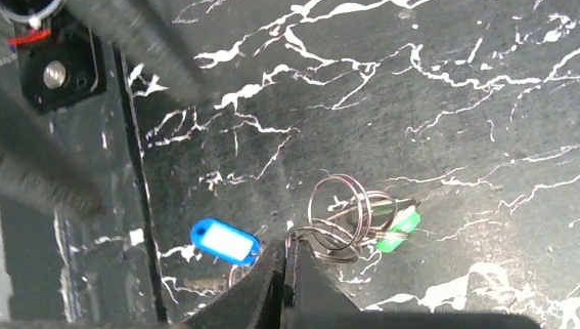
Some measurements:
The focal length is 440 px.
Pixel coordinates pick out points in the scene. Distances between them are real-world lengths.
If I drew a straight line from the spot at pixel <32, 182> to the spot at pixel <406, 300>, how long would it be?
~21.3 centimetres
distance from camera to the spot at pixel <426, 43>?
~28.5 centimetres
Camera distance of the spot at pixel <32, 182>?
~10.4 centimetres
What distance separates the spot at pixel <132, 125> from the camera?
~33.6 centimetres
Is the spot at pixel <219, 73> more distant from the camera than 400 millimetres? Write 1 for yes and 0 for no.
0
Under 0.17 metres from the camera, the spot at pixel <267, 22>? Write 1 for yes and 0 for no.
0
